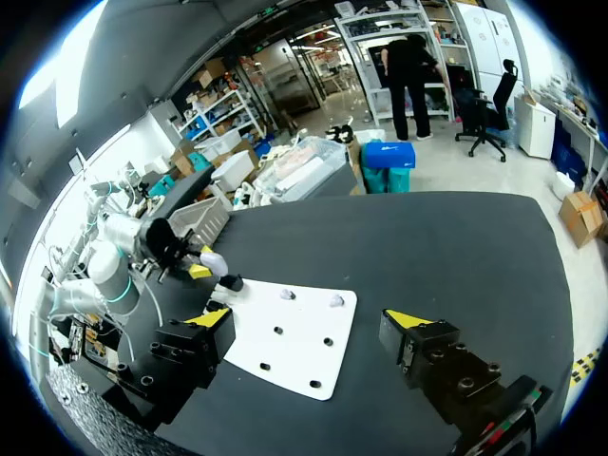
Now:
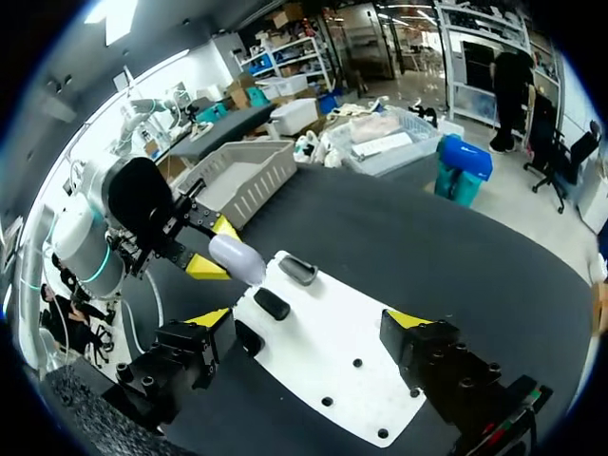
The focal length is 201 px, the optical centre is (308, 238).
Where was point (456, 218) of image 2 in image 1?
[347, 206]
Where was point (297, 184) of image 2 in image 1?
[231, 228]
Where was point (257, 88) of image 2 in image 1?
[197, 153]
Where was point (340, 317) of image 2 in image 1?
[265, 304]
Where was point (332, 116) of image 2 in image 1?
[262, 163]
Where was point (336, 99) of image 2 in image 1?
[270, 143]
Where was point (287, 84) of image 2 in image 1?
[222, 142]
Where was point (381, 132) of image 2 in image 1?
[300, 163]
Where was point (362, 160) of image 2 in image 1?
[284, 192]
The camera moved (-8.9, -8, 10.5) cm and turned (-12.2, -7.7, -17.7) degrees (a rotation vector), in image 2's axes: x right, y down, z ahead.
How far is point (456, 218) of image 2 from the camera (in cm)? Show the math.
Same point in image 1: (347, 206)
Lens distortion: too large to triangulate
Estimated depth: about 27.5 cm
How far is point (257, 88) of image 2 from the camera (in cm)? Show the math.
Same point in image 1: (197, 153)
Lens distortion: too large to triangulate
Estimated depth: about 229.3 cm
